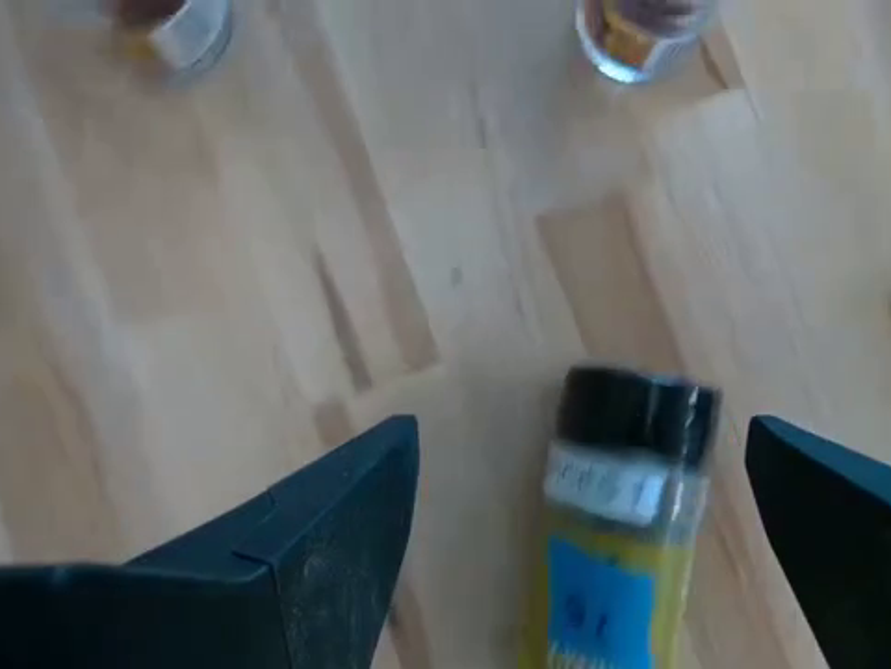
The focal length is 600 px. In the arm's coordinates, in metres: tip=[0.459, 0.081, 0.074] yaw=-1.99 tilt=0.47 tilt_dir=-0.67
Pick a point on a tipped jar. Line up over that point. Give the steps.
Tipped jar: at (620, 506)
Spot straight below the gripper: (530, 418)
Gap right in the picture: about 0.017 m
Gap up in the picture: about -0.020 m
Picture right, in the arm's axes = (cos(yaw), sin(yaw)) = (cos(-1.99), sin(-1.99)) = (-0.407, -0.913)
Picture up, in the arm's axes = (-sin(yaw), cos(yaw)) = (0.913, -0.407)
Move = gap right * picture right + gap up * picture up = 0.017 * (-0.407, -0.913) + (-0.020) * (0.913, -0.407) = (-0.025, -0.007) m
Goal = tip + move = (0.459, 0.081) + (-0.025, -0.007) = (0.434, 0.074) m
Distance to move = sqrt((-0.025)^2 + (-0.007)^2) = 0.026 m
Lined up already (within 0.02 m)? 0.026 >= 0.02, so no
